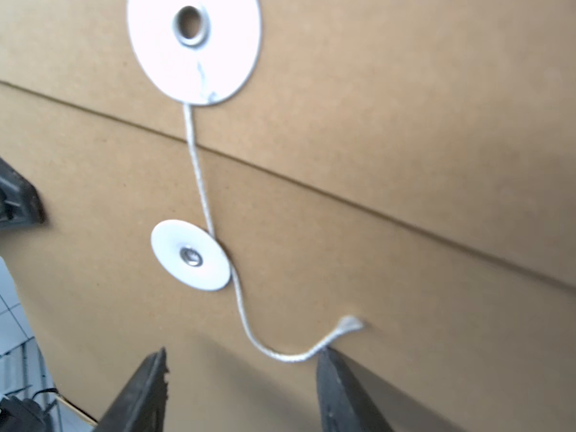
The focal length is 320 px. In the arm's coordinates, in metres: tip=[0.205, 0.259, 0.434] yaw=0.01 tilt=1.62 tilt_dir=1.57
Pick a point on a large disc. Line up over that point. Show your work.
Large disc: at (193, 20)
Where the gripper would land: (242, 369)
Error right in the image ≈ 0.004 m
Error up in the image ≈ 0.003 m
Image right, in the arm's axes = (cos(yaw), sin(yaw)) = (cos(0.01), sin(0.01)) = (1.000, 0.010)
Image up, in the arm's axes = (-sin(yaw), cos(yaw)) = (-0.010, 1.000)
Move = error right · image right + error up · image up = 0.004 · (1.000, 0.010) + 0.003 · (-0.010, 1.000) = (0.004, 0.003) m
New position = tip + move = (0.205, 0.259) + (0.004, 0.003) = (0.209, 0.262) m
Length of the move = √(0.004² + 0.003²) = 0.005 m
Lined up already (within 0.02 m)? 0.005 < 0.02, so yes
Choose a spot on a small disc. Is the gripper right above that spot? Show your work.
Small disc: at (191, 262)
Where the gripper would land: (242, 369)
Error right in the image ≈ -0.012 m
Error up in the image ≈ 0.016 m
Image right, in the arm's axes = (cos(yaw), sin(yaw)) = (cos(0.01), sin(0.01)) = (1.000, 0.010)
Image up, in the arm's axes = (-sin(yaw), cos(yaw)) = (-0.010, 1.000)
Move = error right · image right + error up · image up = -0.012 · (1.000, 0.010) + 0.016 · (-0.010, 1.000) = (-0.012, 0.016) m
New position = tip + move = (0.205, 0.259) + (-0.012, 0.016) = (0.193, 0.275) m
Length of the move = √((-0.012)² + 0.016²) = 0.02000 m
Lined up (within 0.02 m)? 0.02000 ≥ 0.02, so no
